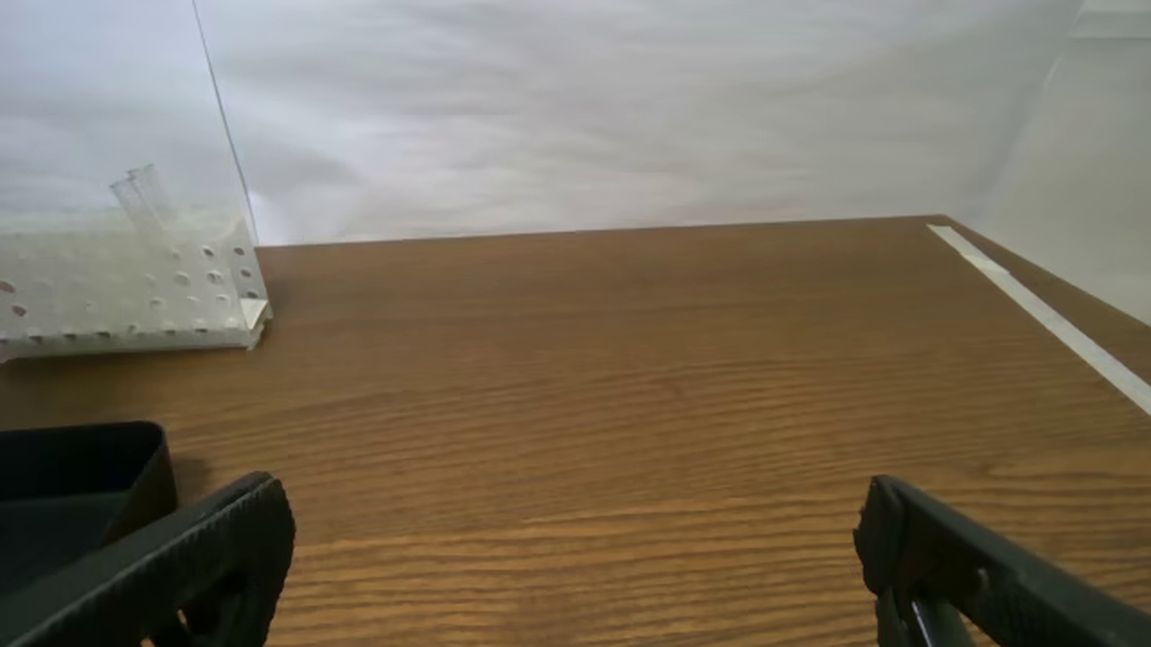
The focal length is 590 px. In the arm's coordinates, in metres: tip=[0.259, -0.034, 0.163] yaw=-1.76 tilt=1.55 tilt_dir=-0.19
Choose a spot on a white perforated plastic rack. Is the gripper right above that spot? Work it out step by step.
White perforated plastic rack: pixel (124, 293)
Where the gripper would land: below the picture
Gap right in the picture ≈ -0.320 m
Gap up in the picture ≈ 0.295 m
Picture right, in the arm's axes = (cos(yaw), sin(yaw)) = (cos(-1.76), sin(-1.76)) = (-0.188, -0.982)
Picture up, in the arm's axes = (-sin(yaw), cos(yaw)) = (0.982, -0.188)
Move = gap right × picture right + gap up × picture up = -0.320 × (-0.188, -0.982) + 0.295 × (0.982, -0.188) = (0.350, 0.259) m
New position = tip + move = (0.259, -0.034) + (0.350, 0.259) = (0.609, 0.225) m
Distance to move = √(0.350² + 0.259²) = 0.435 m
Lined up (within 0.02 m)? 0.435 ≥ 0.02, so no
